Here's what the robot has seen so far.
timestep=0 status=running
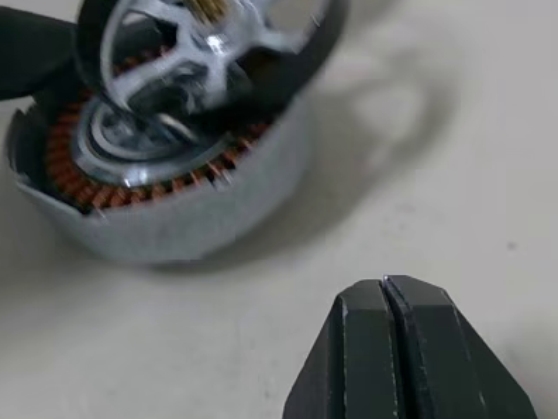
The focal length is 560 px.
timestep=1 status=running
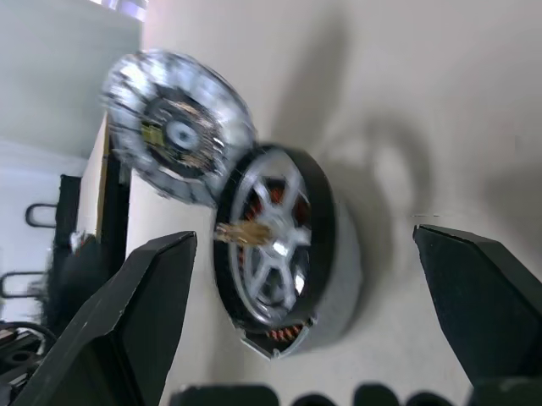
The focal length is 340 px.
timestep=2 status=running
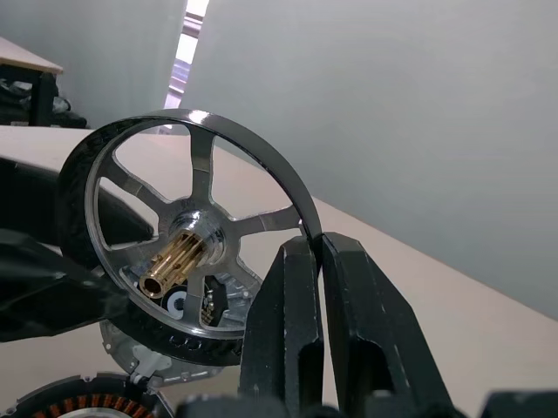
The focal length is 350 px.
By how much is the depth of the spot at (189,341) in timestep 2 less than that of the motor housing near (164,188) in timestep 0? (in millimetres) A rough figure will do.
27 mm

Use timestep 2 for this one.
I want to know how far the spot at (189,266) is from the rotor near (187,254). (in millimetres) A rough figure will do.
4 mm

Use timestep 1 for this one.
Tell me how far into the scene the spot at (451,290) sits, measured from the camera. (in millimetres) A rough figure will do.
85 mm

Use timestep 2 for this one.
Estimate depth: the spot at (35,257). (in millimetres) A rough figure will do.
100 mm

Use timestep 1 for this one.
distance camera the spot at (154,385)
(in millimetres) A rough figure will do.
69 mm

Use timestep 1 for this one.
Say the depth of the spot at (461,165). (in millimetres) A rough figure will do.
124 mm

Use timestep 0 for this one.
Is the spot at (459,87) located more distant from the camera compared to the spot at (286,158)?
yes

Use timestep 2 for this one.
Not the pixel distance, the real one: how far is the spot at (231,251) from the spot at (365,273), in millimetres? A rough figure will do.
57 mm

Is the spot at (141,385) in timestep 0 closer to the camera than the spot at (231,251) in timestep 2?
no

